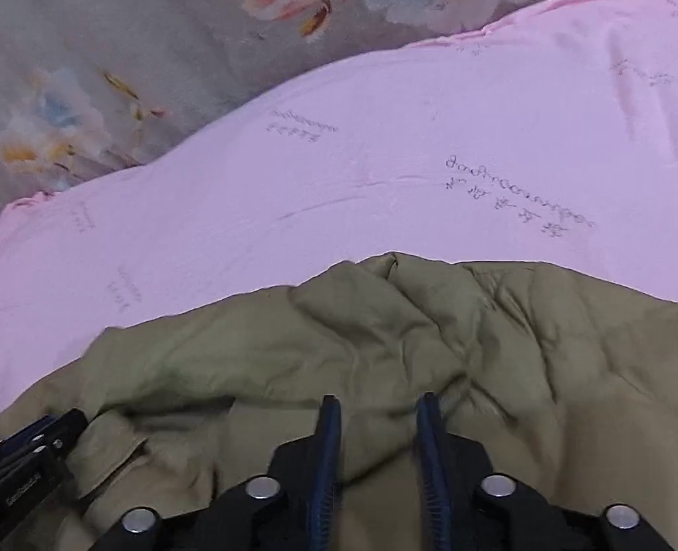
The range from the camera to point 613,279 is 16.1 cm.
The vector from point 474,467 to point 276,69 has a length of 52.8 cm.
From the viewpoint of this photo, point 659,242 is 16.1 cm away.
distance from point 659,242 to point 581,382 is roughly 11.0 cm
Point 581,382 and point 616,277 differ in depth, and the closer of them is point 581,382.
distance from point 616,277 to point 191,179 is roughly 42.2 cm
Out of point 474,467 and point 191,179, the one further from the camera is point 191,179.
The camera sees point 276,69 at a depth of 49.0 cm.
